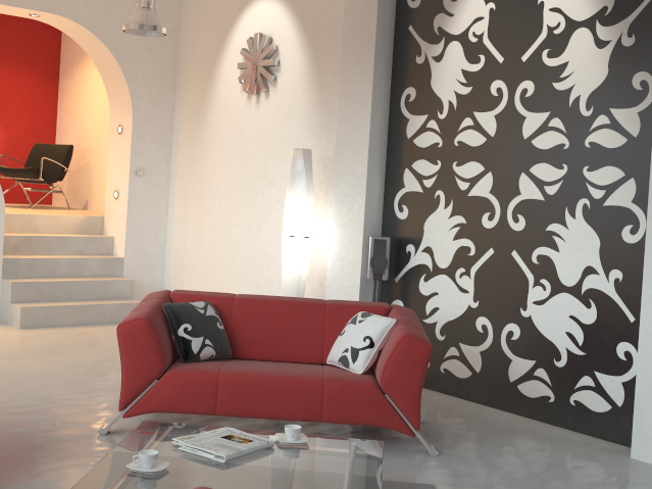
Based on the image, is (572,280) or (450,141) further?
(450,141)

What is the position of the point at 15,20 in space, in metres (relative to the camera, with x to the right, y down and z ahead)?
(-4.01, -2.88, 11.47)

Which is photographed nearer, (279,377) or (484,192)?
(279,377)

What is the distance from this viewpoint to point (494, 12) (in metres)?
6.43

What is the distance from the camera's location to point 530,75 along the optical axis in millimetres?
6199

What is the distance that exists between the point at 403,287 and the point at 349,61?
6.14 ft

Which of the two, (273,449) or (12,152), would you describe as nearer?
(273,449)

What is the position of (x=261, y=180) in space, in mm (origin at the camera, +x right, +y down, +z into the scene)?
(-607, -607, 8504)

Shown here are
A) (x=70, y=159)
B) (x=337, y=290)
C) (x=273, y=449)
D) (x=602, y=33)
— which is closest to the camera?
(x=273, y=449)

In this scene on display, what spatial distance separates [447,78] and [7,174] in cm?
607

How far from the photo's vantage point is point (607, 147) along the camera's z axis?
5.75 metres

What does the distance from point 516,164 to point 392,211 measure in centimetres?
125

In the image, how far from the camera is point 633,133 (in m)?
5.62

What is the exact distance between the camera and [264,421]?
5.68 metres

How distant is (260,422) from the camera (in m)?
5.65

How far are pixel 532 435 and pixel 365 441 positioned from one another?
6.09 ft

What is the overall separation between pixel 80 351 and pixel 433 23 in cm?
387

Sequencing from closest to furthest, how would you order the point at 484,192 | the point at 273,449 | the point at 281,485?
the point at 281,485 → the point at 273,449 → the point at 484,192

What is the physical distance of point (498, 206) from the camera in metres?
6.40

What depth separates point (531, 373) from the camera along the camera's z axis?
20.3ft

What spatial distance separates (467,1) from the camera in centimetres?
661

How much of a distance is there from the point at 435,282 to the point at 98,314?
11.9ft

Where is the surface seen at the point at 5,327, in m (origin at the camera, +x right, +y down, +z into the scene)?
(-2.95, 0.76, 8.33)
